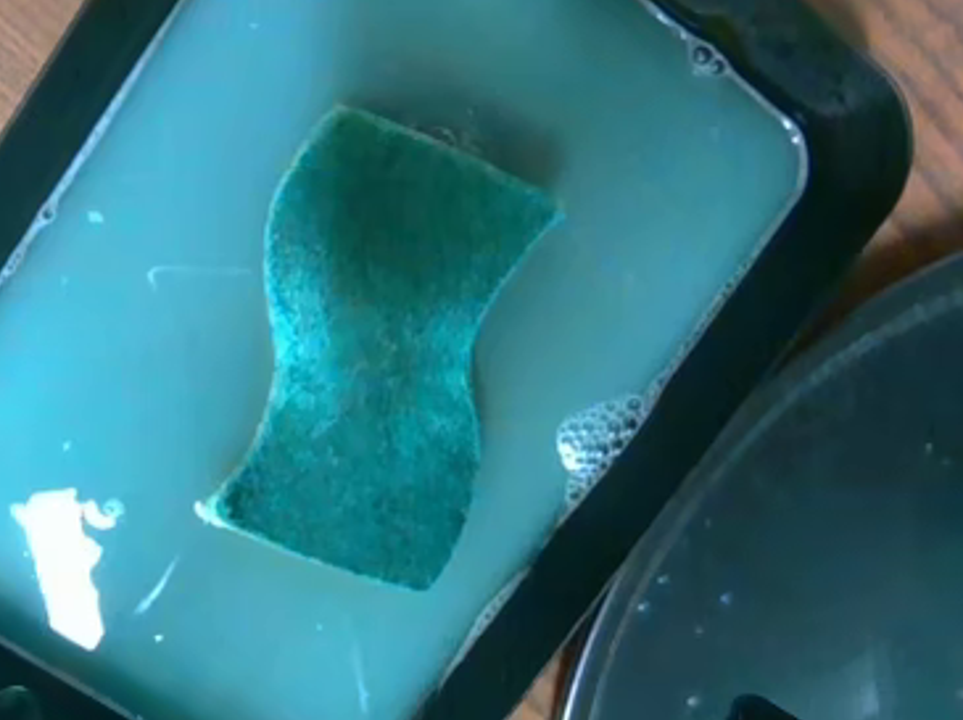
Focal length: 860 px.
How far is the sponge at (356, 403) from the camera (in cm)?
21.4
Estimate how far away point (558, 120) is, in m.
0.238
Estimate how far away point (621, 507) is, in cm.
24.4
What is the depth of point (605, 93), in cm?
23.8
